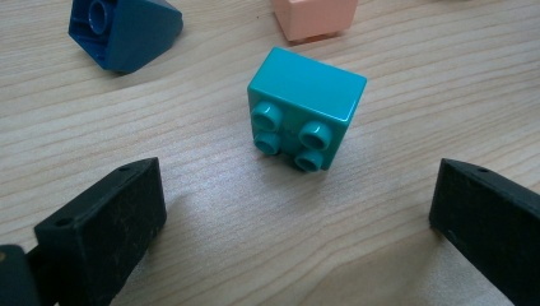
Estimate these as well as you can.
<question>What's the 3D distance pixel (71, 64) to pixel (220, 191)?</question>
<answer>98 millimetres</answer>
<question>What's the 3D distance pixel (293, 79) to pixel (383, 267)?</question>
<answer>67 millimetres</answer>
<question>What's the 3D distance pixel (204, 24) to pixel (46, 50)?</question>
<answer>77 millimetres</answer>
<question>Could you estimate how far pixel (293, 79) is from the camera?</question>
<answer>84 millimetres</answer>
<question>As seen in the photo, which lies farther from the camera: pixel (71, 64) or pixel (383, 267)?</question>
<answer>pixel (71, 64)</answer>
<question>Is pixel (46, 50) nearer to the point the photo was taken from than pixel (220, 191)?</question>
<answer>no</answer>
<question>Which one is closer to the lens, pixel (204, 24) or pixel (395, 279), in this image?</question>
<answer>pixel (395, 279)</answer>
